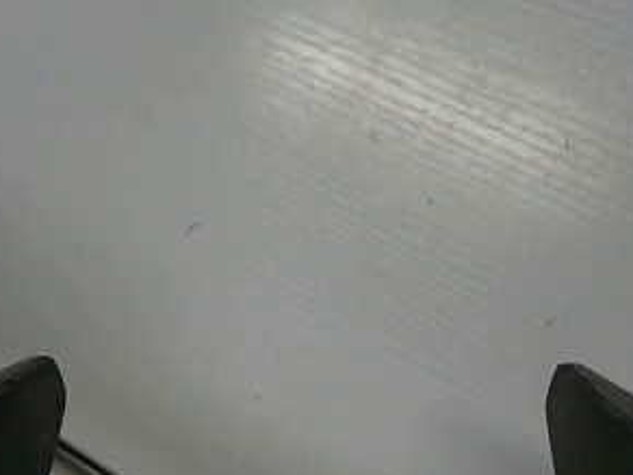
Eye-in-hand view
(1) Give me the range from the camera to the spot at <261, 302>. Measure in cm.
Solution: 33.1 cm
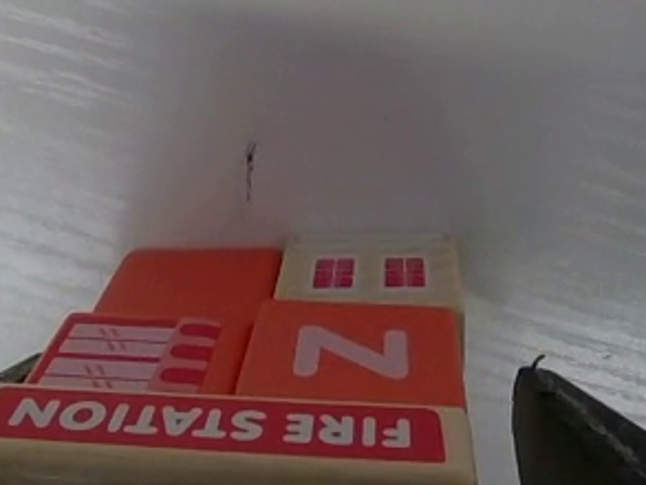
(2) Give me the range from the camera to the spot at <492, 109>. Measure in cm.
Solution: 14.8 cm
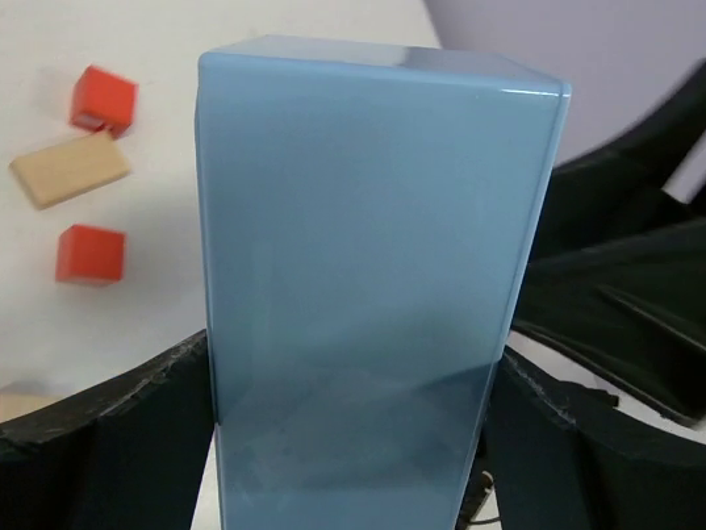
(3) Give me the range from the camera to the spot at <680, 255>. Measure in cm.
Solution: 14.3 cm
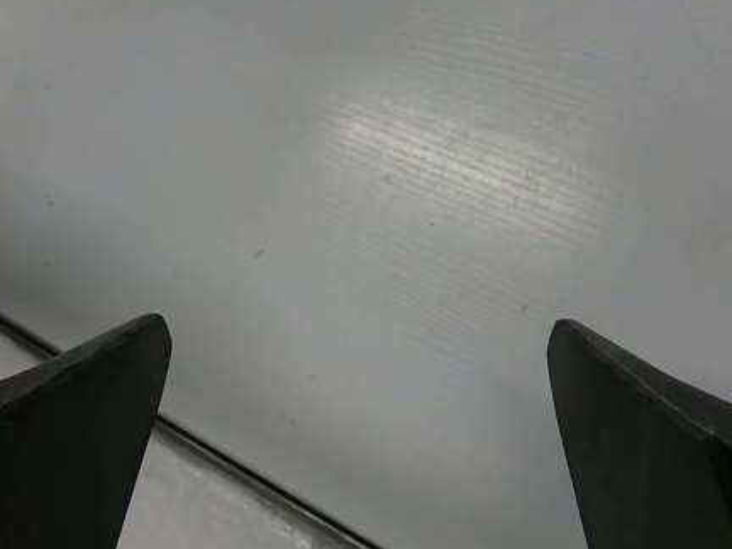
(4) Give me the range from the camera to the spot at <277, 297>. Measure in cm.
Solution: 35.6 cm
